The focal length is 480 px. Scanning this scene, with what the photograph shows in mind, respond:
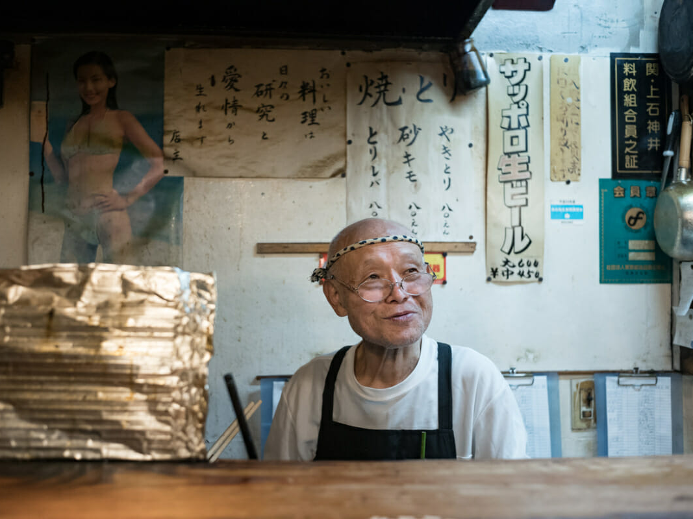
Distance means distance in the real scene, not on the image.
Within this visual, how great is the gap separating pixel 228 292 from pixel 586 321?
1.82 m

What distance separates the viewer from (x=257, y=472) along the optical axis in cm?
77

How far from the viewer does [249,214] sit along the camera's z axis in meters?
2.36

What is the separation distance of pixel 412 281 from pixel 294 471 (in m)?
1.00

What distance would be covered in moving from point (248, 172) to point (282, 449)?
51.3 inches

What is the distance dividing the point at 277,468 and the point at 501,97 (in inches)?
87.2

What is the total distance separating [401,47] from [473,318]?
1410mm

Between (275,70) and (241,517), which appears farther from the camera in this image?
(275,70)

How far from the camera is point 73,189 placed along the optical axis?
7.46 ft

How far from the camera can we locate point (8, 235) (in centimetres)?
228

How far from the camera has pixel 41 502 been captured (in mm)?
663

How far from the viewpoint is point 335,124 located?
2380 millimetres

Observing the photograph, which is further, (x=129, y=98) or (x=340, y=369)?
(x=129, y=98)

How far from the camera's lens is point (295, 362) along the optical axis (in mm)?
2360

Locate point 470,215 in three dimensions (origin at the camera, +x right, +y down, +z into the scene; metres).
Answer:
(0.62, -0.22, 2.43)

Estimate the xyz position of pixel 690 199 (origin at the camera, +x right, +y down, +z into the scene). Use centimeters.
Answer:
(158, -28, 222)

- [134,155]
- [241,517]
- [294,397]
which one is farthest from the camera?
[134,155]

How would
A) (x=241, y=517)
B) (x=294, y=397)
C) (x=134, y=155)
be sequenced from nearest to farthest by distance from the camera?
(x=241, y=517) → (x=294, y=397) → (x=134, y=155)

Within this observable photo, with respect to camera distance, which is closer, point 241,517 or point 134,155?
point 241,517

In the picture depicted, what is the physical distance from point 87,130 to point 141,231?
56 centimetres

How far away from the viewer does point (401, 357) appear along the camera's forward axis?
68.5 inches

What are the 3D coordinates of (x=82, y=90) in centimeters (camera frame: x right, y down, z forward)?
(-127, -82, 229)

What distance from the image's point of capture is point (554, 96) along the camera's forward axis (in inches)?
96.9
